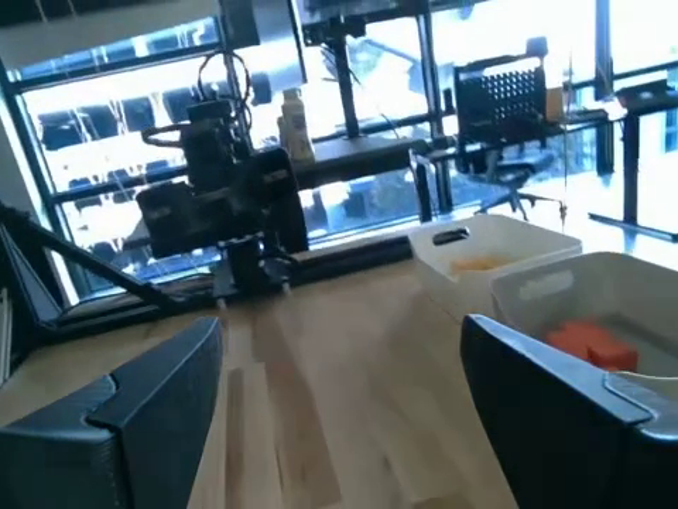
Question: how much do i slide the jaws over and up or down so they're lined up on the red block at (589,341)
1) 24.1 cm to the right, 15.5 cm up
2) 24.1 cm to the left, 15.5 cm up
3) 24.1 cm to the right, 15.5 cm down
4) 24.1 cm to the left, 15.5 cm down
Answer: 3

Question: How far is the red block at (589,341) beyond where the jaws currently end, along the gripper axis?
1) 25.3 cm
2) 16.7 cm
Answer: 1

